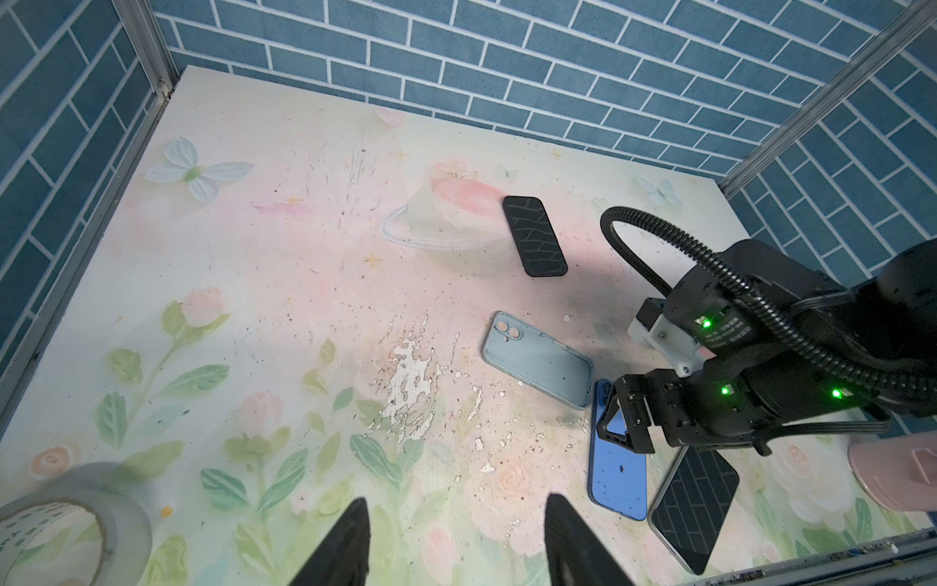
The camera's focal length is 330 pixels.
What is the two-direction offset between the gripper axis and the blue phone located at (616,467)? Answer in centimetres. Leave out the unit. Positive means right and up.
19.3, -23.0
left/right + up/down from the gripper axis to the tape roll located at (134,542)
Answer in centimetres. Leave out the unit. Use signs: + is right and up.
-23.7, -15.9
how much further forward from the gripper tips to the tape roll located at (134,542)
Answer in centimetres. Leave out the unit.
9.0
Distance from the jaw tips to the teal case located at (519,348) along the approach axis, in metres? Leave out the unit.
0.310
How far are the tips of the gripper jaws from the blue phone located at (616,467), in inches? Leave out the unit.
14.4
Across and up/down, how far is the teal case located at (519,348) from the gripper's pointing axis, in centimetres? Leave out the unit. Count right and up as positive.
8.8, -14.0
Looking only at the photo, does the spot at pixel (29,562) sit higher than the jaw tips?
no
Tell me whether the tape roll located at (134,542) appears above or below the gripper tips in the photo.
below
